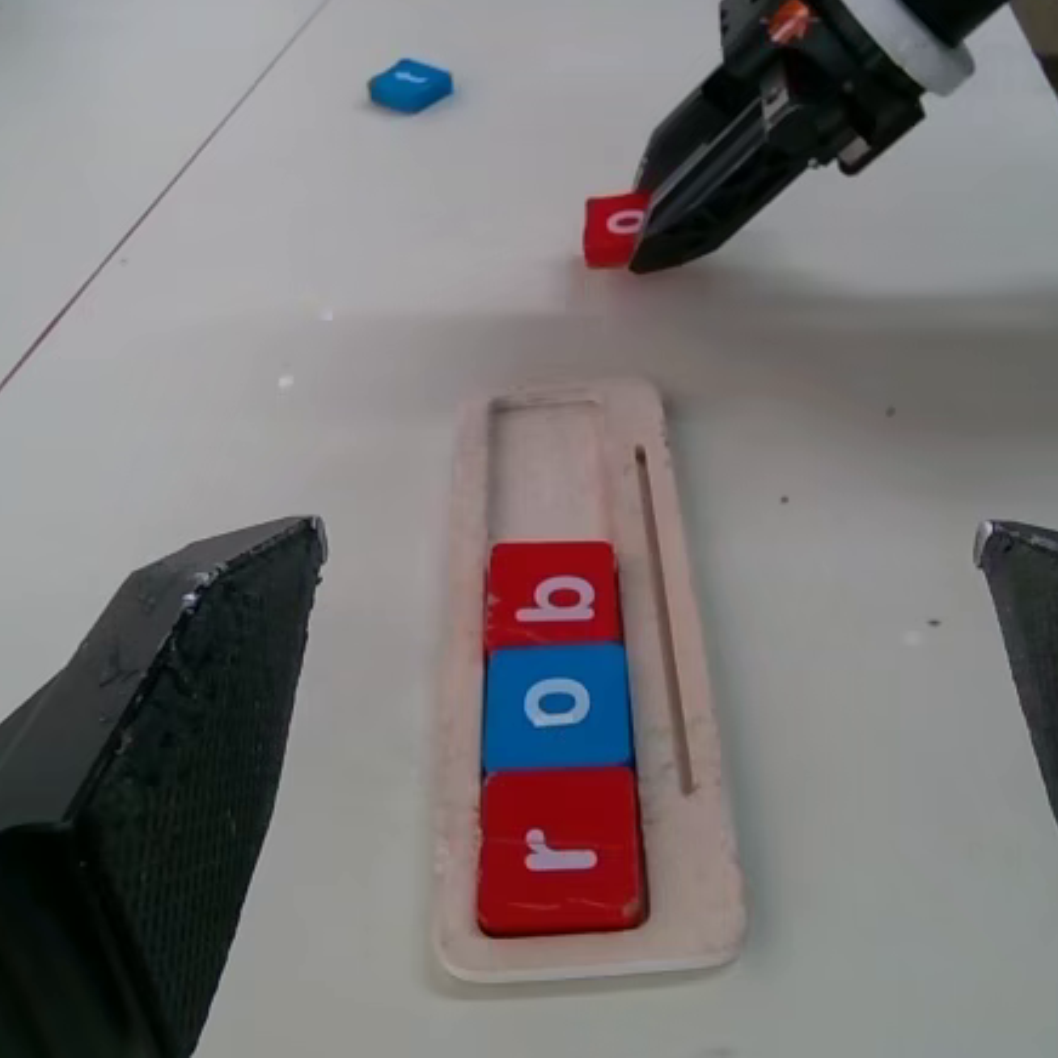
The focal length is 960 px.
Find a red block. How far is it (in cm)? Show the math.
Position in the image: (556, 828)
Edge pixels: (555, 770), (563, 932)
Size in pixels = √((563 - 555)² + (932 - 770)²) = 162 px
Physical size ≈ 3.0 cm
Depth = focal length · physical size / size in pixels = 960 · 3.0 / 162 = 17.8 cm
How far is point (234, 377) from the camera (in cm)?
29.4
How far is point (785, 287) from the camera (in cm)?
31.4
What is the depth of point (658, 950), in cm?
16.8
